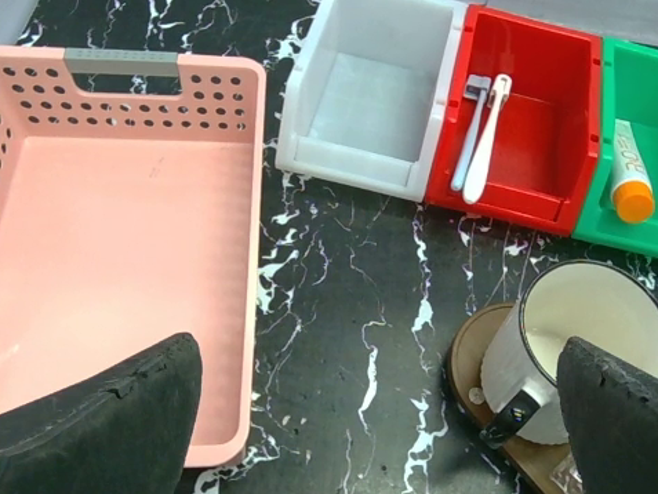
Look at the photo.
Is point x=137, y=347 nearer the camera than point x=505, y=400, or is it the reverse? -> Between point x=137, y=347 and point x=505, y=400, the one closer to the camera is point x=505, y=400.
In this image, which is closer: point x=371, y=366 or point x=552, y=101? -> Out of point x=371, y=366 and point x=552, y=101, closest to the camera is point x=371, y=366.
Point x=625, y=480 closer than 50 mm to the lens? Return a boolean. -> false
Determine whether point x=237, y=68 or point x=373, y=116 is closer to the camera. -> Between point x=237, y=68 and point x=373, y=116, the one more in the foreground is point x=237, y=68.
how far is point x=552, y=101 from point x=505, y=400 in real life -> As the crow flies, point x=505, y=400 to point x=552, y=101 is 332 mm.
